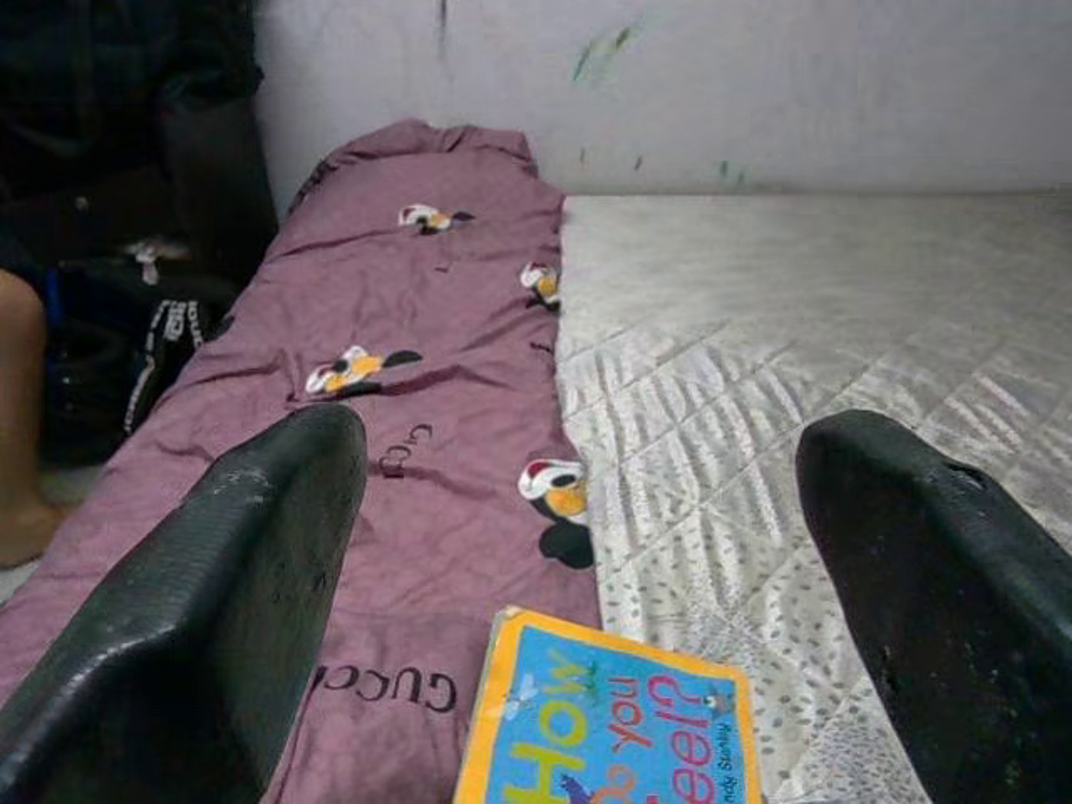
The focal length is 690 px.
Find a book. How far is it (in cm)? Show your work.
Pixel: (607, 719)
Endpoints: (474, 706), (749, 706)
Size in pixels = 749 - 474 = 275 px
Real size ≈ 19.2 cm
Depth = focal length * real size / size in pixels = 690 * 19.2 / 275 = 48.2 cm
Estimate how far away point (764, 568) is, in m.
0.579
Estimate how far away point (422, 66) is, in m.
1.336
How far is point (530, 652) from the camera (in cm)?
47.3
